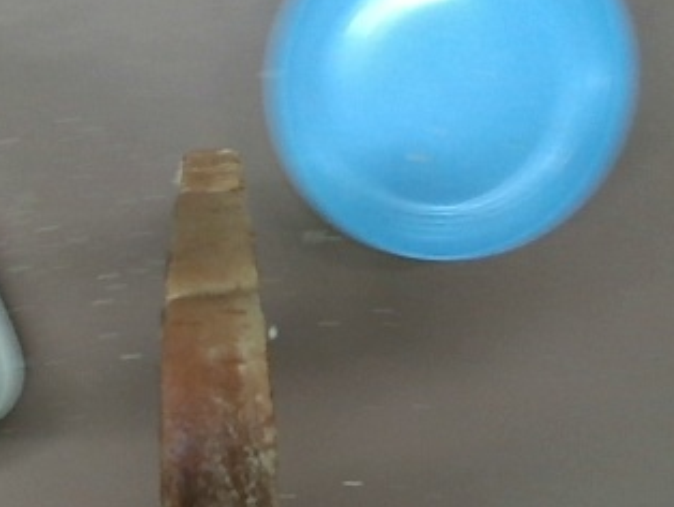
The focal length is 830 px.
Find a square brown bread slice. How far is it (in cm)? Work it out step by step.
Location: (215, 372)
Endpoints: (162, 368), (269, 368)
Apparent size = 269 − 162 = 107 px
Physical size ≈ 1.8 cm
Distance from the camera = focal length × physical size ÷ apparent size = 830 × 1.8 ÷ 107 = 14.0 cm
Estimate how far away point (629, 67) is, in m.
0.46
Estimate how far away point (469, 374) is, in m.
0.52
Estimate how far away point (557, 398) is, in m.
0.53
